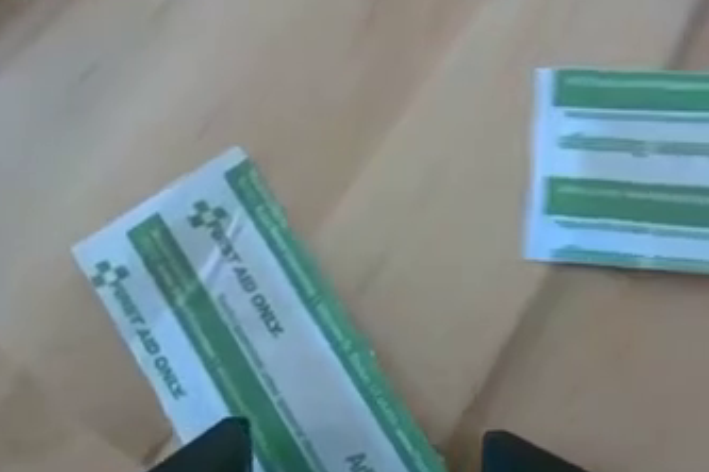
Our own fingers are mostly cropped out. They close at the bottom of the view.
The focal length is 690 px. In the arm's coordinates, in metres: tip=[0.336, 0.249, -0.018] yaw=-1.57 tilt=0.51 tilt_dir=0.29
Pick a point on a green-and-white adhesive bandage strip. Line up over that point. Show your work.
Green-and-white adhesive bandage strip: pixel (282, 411)
Going straight down, the gripper lands at: (363, 459)
Gap right in the picture ≈ -0.013 m
Gap up in the picture ≈ 0.008 m
Picture right, in the arm's axes = (cos(yaw), sin(yaw)) = (cos(-1.57), sin(-1.57)) = (0.001, -1.000)
Picture up, in the arm's axes = (-sin(yaw), cos(yaw)) = (1.000, 0.001)
Move = gap right × picture right + gap up × picture up = -0.013 × (0.001, -1.000) + 0.008 × (1.000, 0.001) = (0.008, 0.013) m
Target = tip + move = (0.336, 0.249) + (0.008, 0.013) = (0.344, 0.262) m
Length of the move = √(0.008² + 0.013²) = 0.015 m
Lined up before the move (within 0.02 m)? 0.015 < 0.02, so yes
